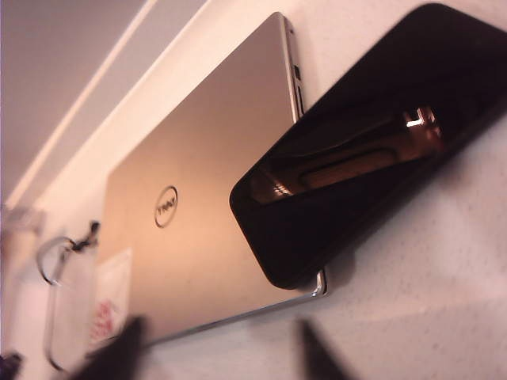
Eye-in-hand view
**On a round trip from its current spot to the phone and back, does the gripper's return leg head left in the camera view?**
yes

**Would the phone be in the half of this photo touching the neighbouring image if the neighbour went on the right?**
yes

